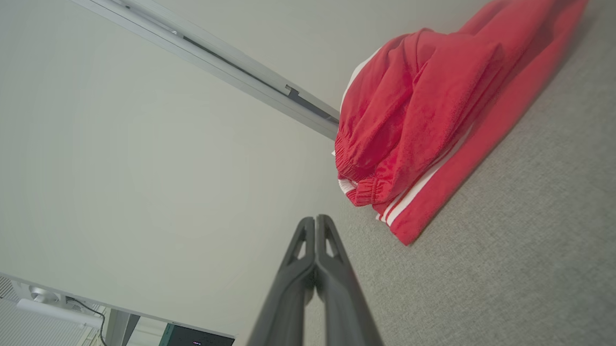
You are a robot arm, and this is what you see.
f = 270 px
[INFO] measured depth of pixel (193,12): 56.2 cm
[INFO] pixel (148,186) or pixel (416,119) farther away: Pixel (148,186)
[INFO] viewer distance to pixel (241,56): 59.9 cm
[INFO] viewer distance to pixel (137,308): 90.7 cm
[INFO] pixel (600,317) distance from lens: 9.8 cm
[INFO] real distance pixel (193,12) to pixel (100,95): 29.1 cm
[INFO] d(pixel (241,56), pixel (148,186)): 42.6 cm
